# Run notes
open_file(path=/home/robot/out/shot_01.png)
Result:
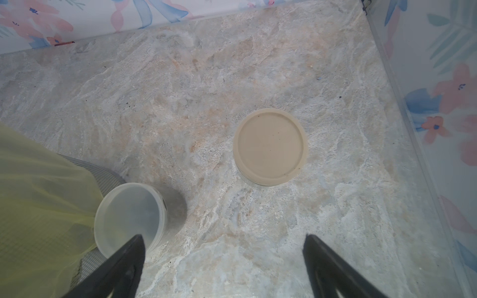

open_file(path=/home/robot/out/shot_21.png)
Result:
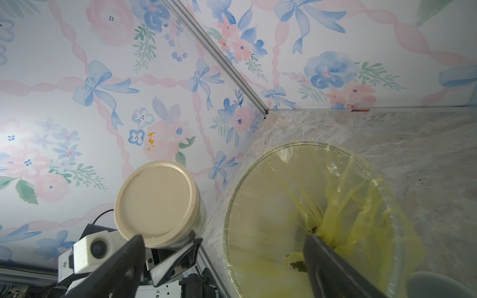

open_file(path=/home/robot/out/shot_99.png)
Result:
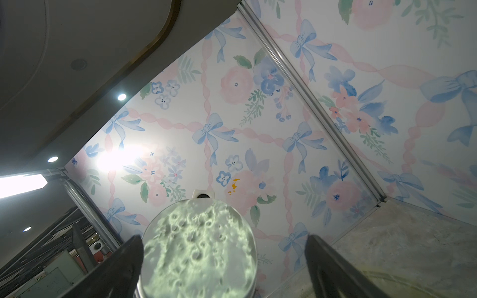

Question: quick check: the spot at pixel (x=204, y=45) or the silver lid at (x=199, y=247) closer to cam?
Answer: Closer: the silver lid at (x=199, y=247)

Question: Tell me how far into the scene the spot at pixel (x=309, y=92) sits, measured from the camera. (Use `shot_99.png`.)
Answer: Around 67.6 cm.

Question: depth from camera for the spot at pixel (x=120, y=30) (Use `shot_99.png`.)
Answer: Looks like 150.5 cm.

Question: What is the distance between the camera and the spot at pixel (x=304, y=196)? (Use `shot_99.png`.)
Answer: It's roughly 72.8 cm from the lens.

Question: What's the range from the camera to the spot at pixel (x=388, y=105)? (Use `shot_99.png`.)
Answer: Its depth is about 44.4 cm.

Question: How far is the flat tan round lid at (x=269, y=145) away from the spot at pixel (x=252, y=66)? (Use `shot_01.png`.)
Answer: Roughly 23.3 cm.

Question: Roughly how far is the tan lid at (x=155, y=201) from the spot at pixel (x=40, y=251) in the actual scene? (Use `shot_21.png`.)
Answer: Somewhere around 74.1 cm.

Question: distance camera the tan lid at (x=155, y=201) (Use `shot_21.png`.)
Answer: About 16.4 cm from the camera.

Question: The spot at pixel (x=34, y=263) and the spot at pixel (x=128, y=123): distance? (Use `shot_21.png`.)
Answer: Somewhere around 53.6 cm.

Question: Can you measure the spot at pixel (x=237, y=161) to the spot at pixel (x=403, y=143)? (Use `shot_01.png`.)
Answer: My estimate is 31.6 cm.

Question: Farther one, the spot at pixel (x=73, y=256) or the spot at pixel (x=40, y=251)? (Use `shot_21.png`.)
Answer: The spot at pixel (x=40, y=251).

